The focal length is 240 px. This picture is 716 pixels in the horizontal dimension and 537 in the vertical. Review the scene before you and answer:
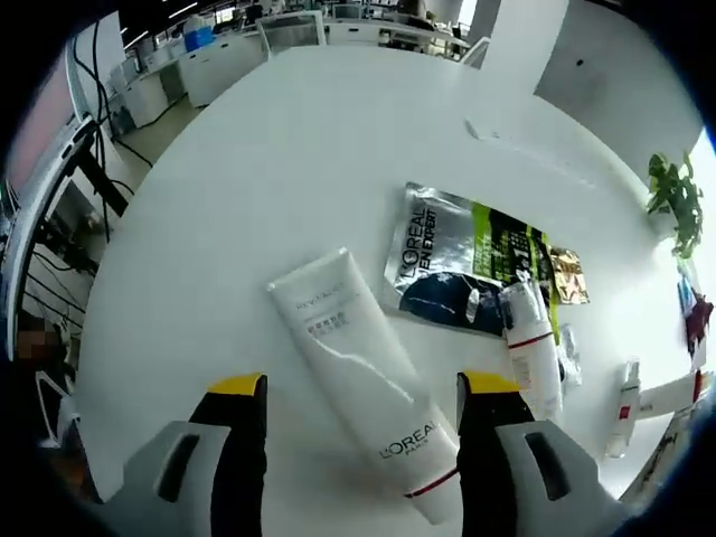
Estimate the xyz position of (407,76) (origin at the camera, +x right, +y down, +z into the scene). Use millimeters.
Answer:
(94, -401, 369)

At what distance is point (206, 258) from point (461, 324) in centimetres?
20.1

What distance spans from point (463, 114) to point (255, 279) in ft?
1.24

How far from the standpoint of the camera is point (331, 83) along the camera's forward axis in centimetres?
32.3

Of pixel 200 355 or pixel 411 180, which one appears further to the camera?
pixel 411 180

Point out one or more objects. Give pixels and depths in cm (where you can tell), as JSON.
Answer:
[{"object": "gold sachet", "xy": [568, 278]}, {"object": "red band", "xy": [531, 341]}, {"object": "small bottle", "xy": [624, 397]}, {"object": "round white table", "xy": [224, 190], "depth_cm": 19.5}]

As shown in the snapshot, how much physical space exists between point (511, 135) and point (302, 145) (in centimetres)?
33.1

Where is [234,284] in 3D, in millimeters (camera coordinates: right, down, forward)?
(-94, 12, 155)

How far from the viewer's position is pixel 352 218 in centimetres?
18.5

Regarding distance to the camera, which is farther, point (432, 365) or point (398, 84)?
point (398, 84)

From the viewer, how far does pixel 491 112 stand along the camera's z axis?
32.7 centimetres

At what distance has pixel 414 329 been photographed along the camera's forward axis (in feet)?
0.49

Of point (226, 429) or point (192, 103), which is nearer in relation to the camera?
point (226, 429)

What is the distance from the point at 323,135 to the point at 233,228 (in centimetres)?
14.7

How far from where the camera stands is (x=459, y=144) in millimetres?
250

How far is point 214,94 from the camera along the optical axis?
1491mm

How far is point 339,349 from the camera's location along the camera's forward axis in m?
0.13

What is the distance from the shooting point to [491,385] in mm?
84
